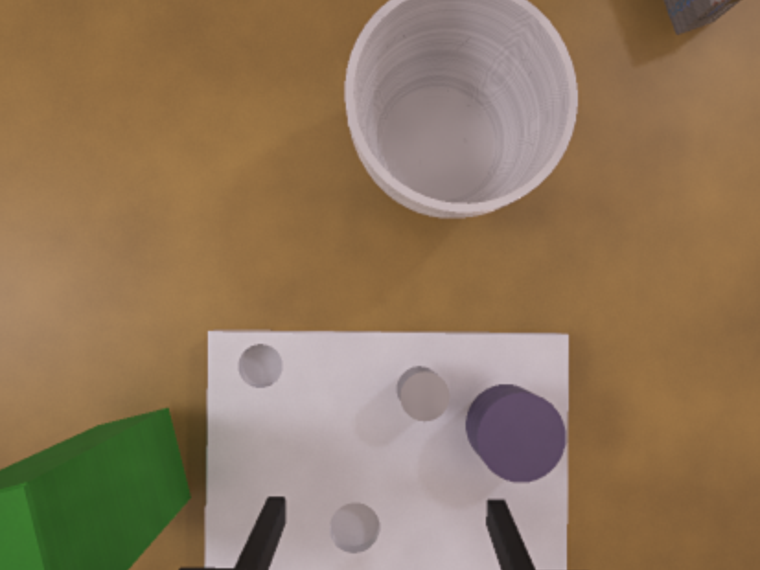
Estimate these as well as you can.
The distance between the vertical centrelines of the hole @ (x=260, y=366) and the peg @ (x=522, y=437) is 10.6 cm.
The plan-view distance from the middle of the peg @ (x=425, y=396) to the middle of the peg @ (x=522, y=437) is 4.0 cm.
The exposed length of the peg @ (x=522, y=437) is 2.2 cm.
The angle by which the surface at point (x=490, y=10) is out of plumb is 3°.
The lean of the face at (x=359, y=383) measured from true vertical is 90°.
